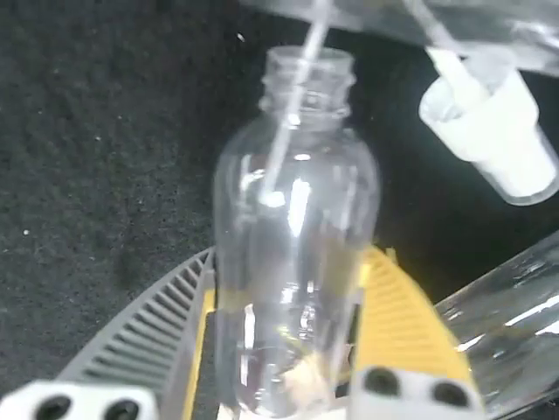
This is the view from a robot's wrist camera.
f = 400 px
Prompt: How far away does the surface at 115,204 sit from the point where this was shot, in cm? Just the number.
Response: 12.9

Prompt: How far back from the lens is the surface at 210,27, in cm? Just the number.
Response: 10.4

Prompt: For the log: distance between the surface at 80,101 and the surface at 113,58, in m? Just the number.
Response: 0.016

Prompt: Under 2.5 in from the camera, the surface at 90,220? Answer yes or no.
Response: No

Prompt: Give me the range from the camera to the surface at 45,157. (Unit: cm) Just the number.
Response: 12.1

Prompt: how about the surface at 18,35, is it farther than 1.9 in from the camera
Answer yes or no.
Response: Yes

